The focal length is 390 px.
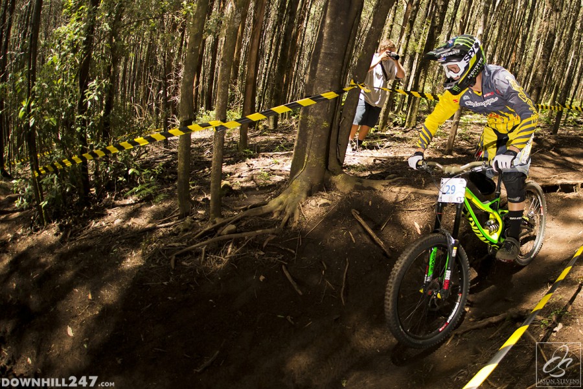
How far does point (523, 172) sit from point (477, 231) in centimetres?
68

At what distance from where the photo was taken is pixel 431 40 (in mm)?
9172

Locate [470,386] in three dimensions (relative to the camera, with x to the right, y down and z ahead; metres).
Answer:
(1.12, 1.19, 2.44)

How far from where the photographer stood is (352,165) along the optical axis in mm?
6398

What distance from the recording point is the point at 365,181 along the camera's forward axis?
5.00m

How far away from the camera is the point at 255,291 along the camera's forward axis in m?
4.15

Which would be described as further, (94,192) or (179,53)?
(179,53)

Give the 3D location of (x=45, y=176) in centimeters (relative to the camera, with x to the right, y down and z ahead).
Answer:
(-373, -28, 591)

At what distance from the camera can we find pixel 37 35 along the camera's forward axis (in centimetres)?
536

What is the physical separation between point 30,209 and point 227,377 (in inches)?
193

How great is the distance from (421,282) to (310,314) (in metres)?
1.13

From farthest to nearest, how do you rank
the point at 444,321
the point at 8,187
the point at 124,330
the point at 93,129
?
the point at 8,187
the point at 93,129
the point at 124,330
the point at 444,321

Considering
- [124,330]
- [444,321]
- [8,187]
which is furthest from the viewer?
[8,187]

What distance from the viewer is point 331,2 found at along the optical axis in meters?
4.45

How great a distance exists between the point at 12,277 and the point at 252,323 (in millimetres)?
3594

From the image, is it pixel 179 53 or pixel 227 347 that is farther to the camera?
pixel 179 53

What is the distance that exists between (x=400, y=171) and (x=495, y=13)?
15.5 meters

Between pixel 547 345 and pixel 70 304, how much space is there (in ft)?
15.9

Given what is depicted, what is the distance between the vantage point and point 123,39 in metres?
5.95

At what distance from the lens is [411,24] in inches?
380

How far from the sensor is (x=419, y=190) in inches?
191

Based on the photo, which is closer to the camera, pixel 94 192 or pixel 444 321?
pixel 444 321

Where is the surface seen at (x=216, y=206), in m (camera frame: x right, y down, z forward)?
(-0.97, 0.16, 5.07)
